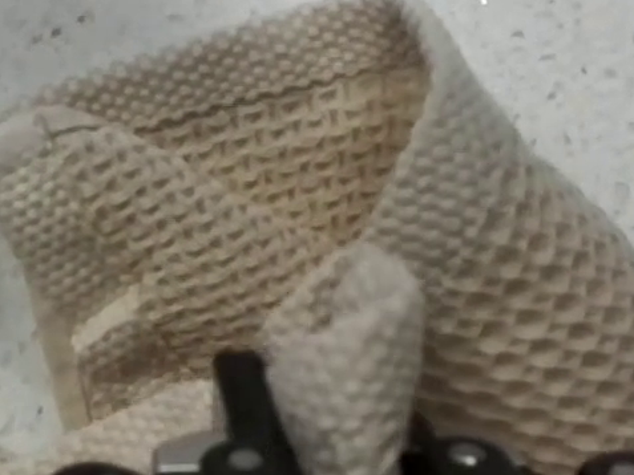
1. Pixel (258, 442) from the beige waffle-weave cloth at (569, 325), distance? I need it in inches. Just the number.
2.3
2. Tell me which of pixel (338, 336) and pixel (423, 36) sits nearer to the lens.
pixel (338, 336)
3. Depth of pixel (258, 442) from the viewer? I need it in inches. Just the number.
5.3
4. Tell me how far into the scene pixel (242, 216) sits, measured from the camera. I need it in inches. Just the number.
6.8
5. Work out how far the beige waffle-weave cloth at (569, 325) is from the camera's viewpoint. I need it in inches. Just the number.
6.5
